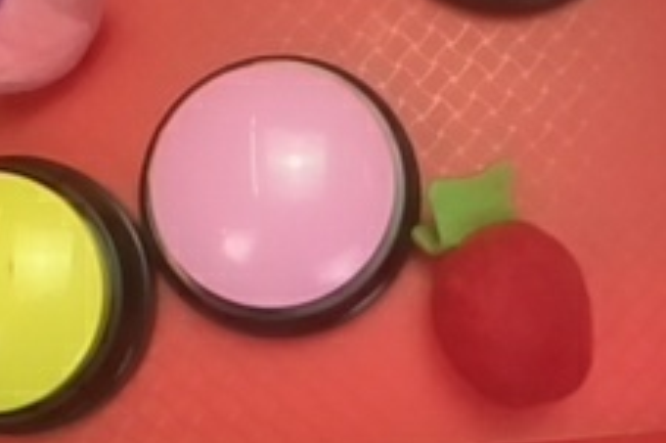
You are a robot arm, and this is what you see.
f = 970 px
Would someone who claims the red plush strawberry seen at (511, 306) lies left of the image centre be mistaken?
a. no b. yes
b
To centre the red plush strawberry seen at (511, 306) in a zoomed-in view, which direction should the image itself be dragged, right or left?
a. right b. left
b
